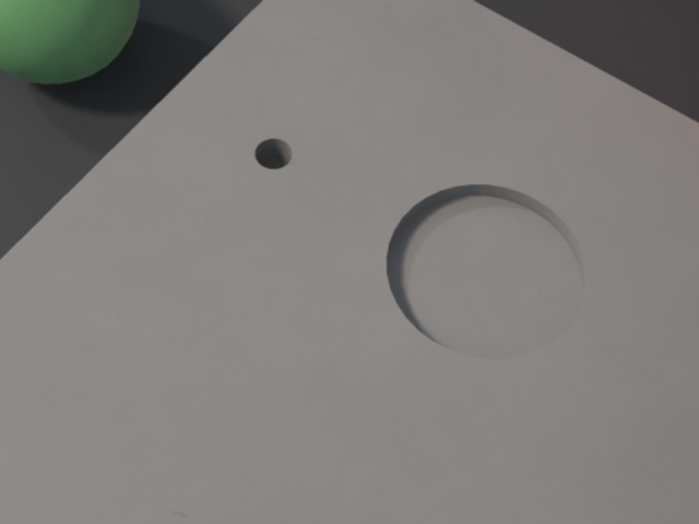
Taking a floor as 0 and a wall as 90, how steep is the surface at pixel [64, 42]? approx. 77°
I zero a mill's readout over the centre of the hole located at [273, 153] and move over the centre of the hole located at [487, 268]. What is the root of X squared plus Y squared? approx. 2.2 inches
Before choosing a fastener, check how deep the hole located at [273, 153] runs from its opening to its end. approx. 0.3 inches
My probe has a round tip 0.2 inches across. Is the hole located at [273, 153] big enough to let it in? yes
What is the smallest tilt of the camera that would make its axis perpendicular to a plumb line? approx. 59°
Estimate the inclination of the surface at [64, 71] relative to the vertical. approx. 13°
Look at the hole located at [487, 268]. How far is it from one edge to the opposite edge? approx. 1.7 inches
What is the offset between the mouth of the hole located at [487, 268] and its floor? approx. 0.2 inches
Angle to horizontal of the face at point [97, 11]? approx. 63°
